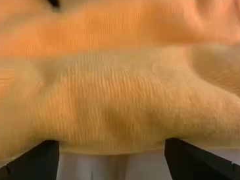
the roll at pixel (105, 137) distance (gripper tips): 0.010 meters.
